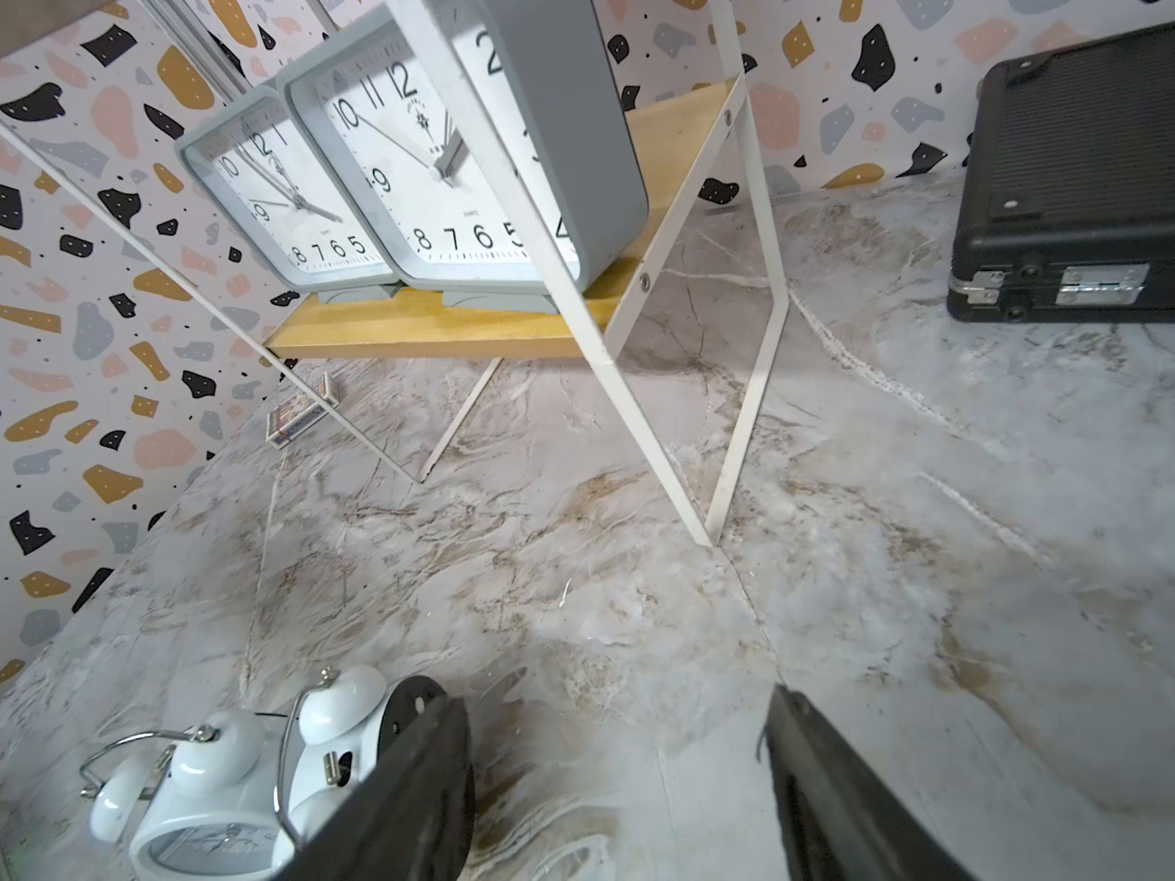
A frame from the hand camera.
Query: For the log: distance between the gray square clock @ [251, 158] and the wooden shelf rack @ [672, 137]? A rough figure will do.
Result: That's roughly 231 millimetres.
